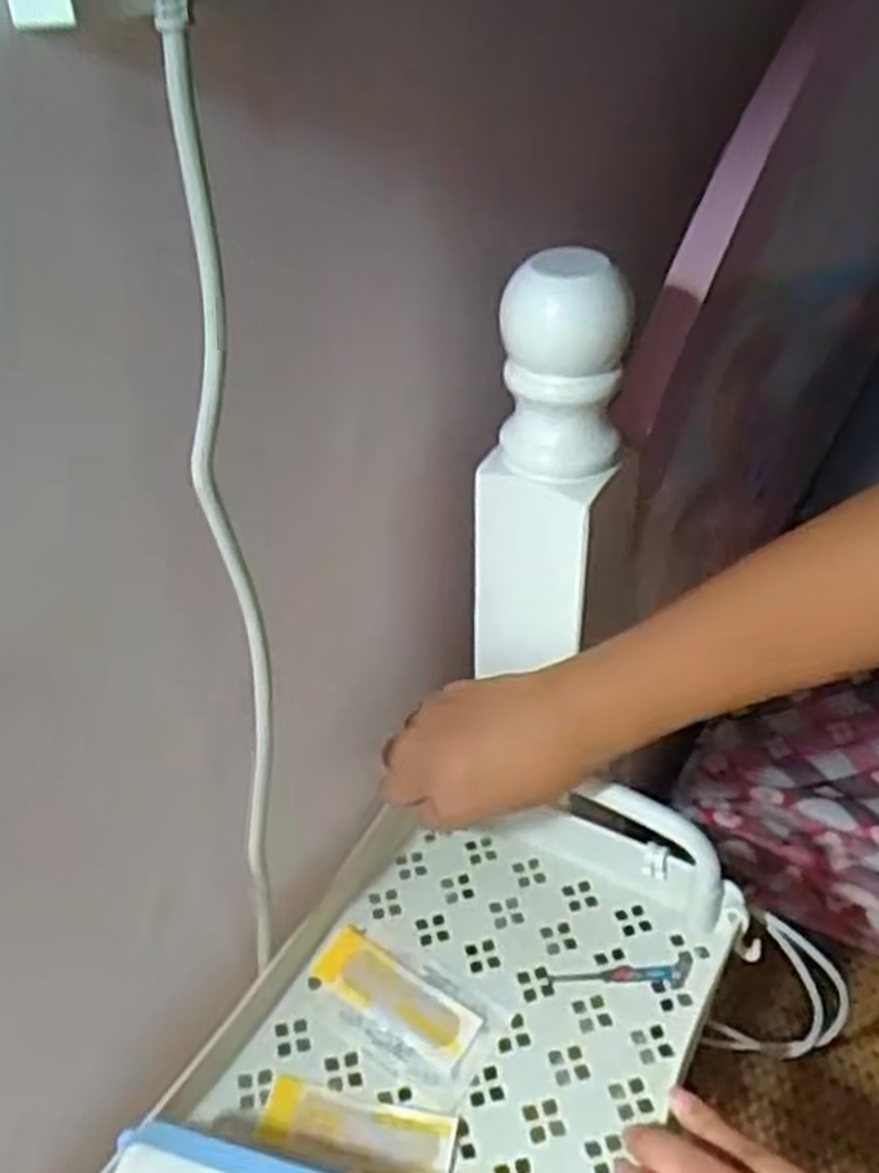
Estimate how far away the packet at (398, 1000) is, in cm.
49.7
